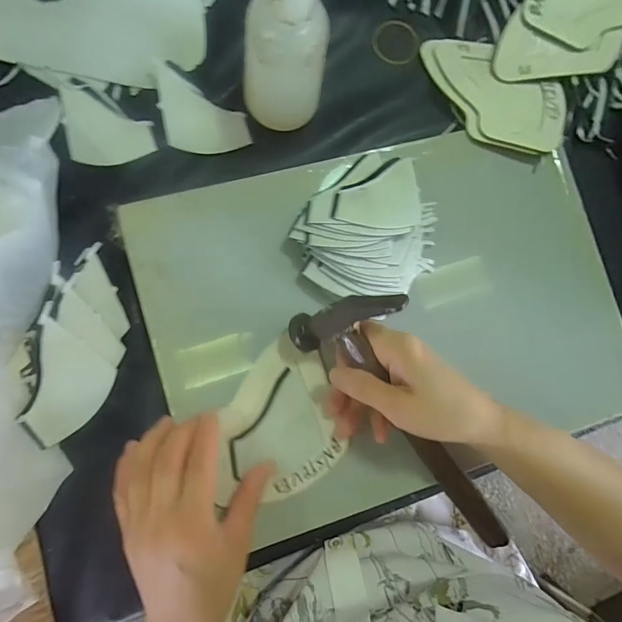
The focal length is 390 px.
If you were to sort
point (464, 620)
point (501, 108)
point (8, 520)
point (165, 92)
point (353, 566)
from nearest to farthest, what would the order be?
point (464, 620), point (8, 520), point (353, 566), point (165, 92), point (501, 108)

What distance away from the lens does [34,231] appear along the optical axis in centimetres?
27.8

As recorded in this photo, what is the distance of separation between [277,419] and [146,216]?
0.631 ft

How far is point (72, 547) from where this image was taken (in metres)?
0.297

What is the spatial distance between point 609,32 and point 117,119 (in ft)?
1.479

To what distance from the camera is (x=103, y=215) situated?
32.0 cm

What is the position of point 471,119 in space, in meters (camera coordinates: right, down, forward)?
(0.147, -0.176, 0.358)

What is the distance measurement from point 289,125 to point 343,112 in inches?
2.42

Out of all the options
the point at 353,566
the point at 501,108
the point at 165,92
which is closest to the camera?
the point at 353,566

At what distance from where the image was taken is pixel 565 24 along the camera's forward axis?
14.04 inches

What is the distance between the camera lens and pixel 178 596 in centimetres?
23.8

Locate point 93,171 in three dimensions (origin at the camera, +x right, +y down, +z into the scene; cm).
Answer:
(-18.1, -11.7, 32.5)

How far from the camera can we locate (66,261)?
30.5cm

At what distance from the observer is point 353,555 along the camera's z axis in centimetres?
29.4

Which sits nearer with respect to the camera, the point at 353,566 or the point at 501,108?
the point at 353,566

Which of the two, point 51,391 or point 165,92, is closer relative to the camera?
point 51,391

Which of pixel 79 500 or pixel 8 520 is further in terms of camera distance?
pixel 79 500

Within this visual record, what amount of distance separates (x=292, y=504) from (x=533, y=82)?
1.433 feet

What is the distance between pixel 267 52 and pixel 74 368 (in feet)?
0.895

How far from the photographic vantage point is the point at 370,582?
281 millimetres

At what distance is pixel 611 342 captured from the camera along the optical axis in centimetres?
36.1

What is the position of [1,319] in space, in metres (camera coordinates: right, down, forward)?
(-0.219, 0.006, 0.276)

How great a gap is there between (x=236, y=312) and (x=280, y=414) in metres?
0.093
